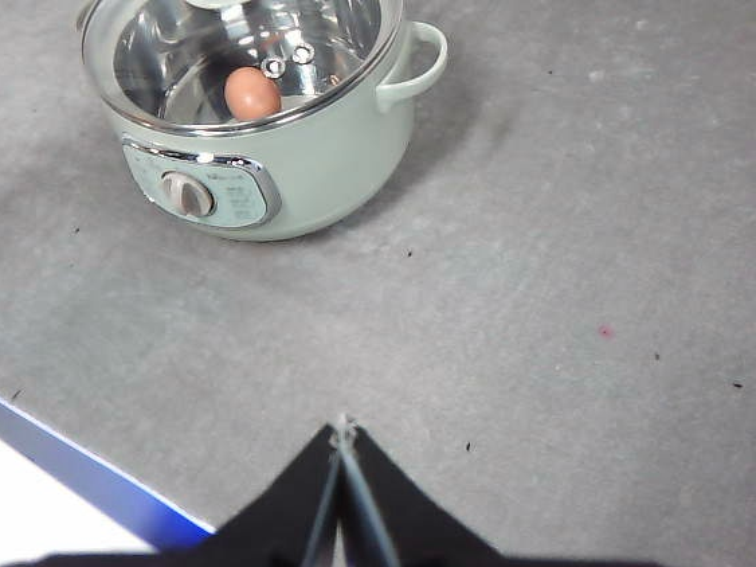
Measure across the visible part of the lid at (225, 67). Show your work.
Actual size ~ 20.9 cm
Edges: (87, 67), (371, 67)
Size in the image = 371 - 87 = 284 px
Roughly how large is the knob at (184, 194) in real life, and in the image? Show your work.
Actual size ~ 4.1 cm
Edges: (162, 179), (211, 212)
Size in the image = sqrt((211 - 162)**2 + (212 - 179)**2) = 59 px
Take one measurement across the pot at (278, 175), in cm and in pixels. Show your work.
Actual size ~ 22.5 cm
Edges: (110, 120), (412, 120)
Size in the image = 412 - 110 = 302 px
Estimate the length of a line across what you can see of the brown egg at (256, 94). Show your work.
Actual size ~ 4.4 cm
Edges: (224, 94), (279, 94)
Size in the image = 279 - 224 = 55 px
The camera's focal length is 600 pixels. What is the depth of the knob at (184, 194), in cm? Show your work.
Depth = focal length * actual size / size in the image = 600 * 4.1 / 59 = 41.7 cm
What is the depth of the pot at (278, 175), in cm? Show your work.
Depth = focal length * actual size / size in the image = 600 * 22.5 / 302 = 44.7 cm
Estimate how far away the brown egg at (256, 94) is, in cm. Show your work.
Depth = focal length * actual size / size in the image = 600 * 4.4 / 55 = 48.0 cm
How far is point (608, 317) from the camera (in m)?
0.441
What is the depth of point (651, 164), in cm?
50.1
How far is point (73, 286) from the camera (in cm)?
51.1
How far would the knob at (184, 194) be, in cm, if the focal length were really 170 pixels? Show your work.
Depth = focal length * actual size / size in the image = 170 * 4.1 / 59 = 11.8 cm
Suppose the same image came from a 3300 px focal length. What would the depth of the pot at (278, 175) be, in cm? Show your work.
Depth = focal length * actual size / size in the image = 3300 * 22.5 / 302 = 245.9 cm
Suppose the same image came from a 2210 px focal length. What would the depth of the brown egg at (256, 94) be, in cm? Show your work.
Depth = focal length * actual size / size in the image = 2210 * 4.4 / 55 = 176.8 cm
